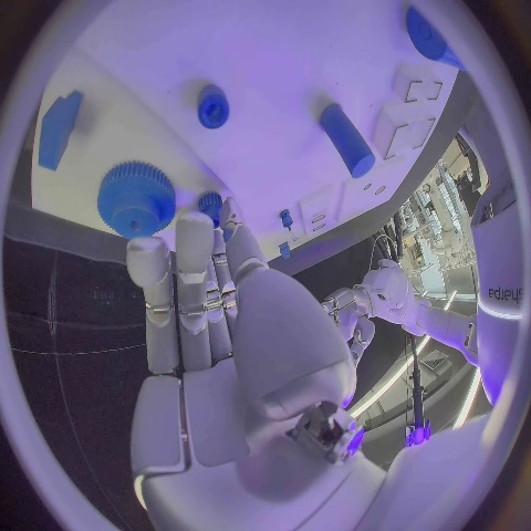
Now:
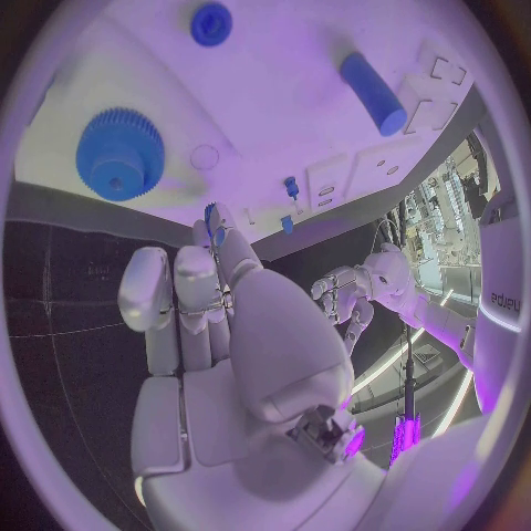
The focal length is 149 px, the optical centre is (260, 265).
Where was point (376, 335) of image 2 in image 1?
[381, 349]
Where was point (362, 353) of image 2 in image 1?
[368, 369]
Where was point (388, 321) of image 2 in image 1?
[393, 334]
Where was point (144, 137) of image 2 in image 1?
[160, 189]
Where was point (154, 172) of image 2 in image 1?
[167, 215]
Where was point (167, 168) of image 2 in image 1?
[177, 210]
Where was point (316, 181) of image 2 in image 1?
[309, 211]
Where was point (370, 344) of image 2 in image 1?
[375, 358]
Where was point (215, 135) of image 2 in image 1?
[218, 183]
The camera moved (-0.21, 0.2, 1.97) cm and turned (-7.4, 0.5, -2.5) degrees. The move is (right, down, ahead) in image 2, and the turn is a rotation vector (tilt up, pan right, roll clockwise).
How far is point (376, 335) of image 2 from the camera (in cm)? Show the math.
Match in image 1: (381, 349)
Lens distortion: too large to triangulate
Depth by eye ≈ 107.4 cm
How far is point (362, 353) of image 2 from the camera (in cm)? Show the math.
Match in image 1: (368, 369)
Lens distortion: too large to triangulate
Depth by eye ≈ 104.6 cm
